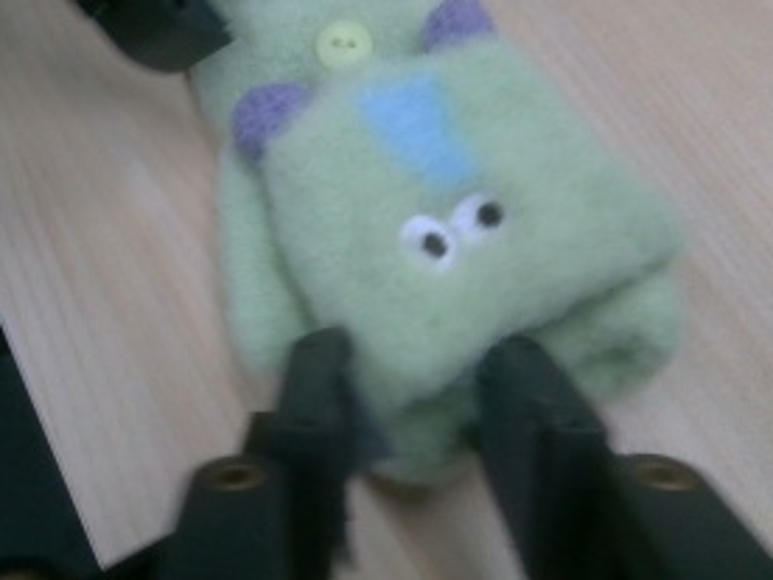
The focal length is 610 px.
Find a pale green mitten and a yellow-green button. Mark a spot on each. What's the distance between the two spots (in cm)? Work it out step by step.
Pale green mitten: at (441, 222), depth ≈ 8.9 cm
Yellow-green button: at (345, 37), depth ≈ 12.4 cm
Offset in the image plane ≈ 4.7 cm
Depth offset = 12.4 - 8.9 = 3.5 cm
Distance = √(offset in the image plane² + depth offset²) = √(4.7² + 3.5²) = 5.9 cm
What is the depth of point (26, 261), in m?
0.132
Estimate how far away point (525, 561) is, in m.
0.075
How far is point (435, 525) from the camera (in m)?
0.116
